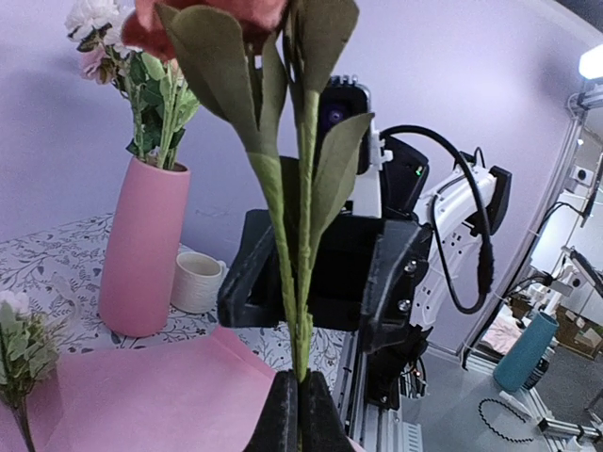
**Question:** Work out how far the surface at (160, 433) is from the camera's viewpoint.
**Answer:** 30.9 centimeters

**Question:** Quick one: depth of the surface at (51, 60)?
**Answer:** 43.0 centimeters

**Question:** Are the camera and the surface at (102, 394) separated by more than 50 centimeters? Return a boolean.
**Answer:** false

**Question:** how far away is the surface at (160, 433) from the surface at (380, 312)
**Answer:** 36.3 centimeters

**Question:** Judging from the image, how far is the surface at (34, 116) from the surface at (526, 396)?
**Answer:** 131.9 centimeters

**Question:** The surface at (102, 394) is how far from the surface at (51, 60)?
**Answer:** 58.1 centimeters

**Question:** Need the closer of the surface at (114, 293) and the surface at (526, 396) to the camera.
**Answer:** the surface at (114, 293)

